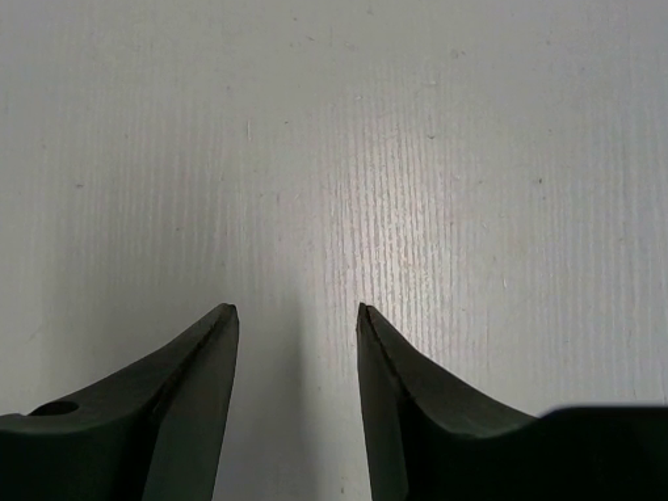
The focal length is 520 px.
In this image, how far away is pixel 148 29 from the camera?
23.0cm

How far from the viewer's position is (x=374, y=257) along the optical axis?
9.01 inches

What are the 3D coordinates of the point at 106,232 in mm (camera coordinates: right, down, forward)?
(-99, -8, 220)

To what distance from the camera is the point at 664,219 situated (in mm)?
242

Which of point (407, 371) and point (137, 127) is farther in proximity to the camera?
point (137, 127)

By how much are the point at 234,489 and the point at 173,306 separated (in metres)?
0.083

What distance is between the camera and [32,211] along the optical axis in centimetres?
21.8

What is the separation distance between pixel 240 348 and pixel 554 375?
14.0 centimetres

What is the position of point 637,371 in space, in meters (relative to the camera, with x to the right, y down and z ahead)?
(0.138, 0.055, 0.234)

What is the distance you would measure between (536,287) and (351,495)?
12.3 cm

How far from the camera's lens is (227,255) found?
8.80 inches

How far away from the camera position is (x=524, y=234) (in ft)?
0.773

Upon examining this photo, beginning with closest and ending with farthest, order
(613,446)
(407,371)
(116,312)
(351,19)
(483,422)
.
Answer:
(613,446)
(483,422)
(407,371)
(116,312)
(351,19)

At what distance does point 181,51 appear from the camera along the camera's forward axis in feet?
0.755

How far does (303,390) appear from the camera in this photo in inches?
8.70

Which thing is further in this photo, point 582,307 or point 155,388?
point 582,307

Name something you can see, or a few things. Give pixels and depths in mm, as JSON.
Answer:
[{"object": "bare white table", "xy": [318, 96], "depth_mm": 233}]

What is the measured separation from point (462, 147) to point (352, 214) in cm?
6.0
